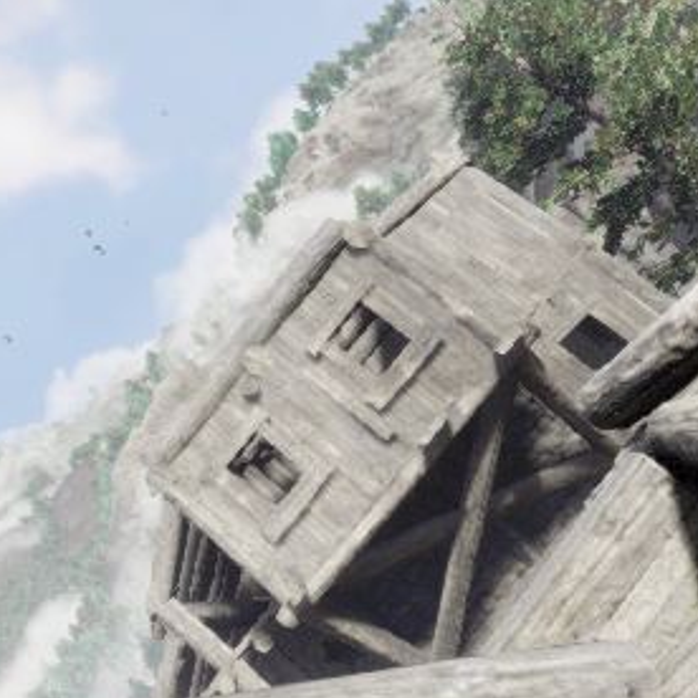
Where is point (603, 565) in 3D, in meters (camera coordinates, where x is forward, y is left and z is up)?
(4.63, -1.48, -1.27)

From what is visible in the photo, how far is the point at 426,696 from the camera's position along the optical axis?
2291 millimetres

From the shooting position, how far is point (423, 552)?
1180cm

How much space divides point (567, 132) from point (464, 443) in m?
6.64

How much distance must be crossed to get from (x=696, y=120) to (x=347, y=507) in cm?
2306

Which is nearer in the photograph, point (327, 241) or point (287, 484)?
point (327, 241)

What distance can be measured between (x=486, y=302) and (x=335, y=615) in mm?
5606

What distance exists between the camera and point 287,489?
17989mm

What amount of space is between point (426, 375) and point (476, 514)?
227cm

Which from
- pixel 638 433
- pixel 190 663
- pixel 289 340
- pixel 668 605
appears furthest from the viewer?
pixel 190 663

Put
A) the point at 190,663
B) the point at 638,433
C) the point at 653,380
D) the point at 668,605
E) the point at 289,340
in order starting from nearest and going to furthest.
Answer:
the point at 668,605
the point at 653,380
the point at 638,433
the point at 289,340
the point at 190,663

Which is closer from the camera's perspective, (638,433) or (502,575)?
(638,433)

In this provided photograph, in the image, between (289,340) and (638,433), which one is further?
(289,340)

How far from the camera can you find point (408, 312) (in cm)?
1129

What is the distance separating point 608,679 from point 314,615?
9244 millimetres

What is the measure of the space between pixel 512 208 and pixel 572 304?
1.88 metres

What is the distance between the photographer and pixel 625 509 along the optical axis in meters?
4.64

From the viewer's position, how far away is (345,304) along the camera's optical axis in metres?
11.3

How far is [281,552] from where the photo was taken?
11197 mm

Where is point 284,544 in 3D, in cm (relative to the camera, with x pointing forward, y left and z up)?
(1120, 91, -278)

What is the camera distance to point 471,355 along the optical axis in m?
11.1

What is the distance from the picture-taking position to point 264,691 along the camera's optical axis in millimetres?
2316

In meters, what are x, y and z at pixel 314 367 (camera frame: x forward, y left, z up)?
(11.40, 0.48, -0.30)
